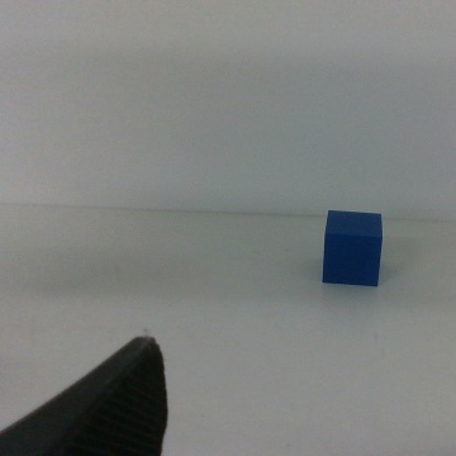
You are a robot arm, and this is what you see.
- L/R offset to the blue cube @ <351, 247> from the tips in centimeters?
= 3.0 right
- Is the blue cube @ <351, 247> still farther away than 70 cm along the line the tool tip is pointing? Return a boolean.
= false
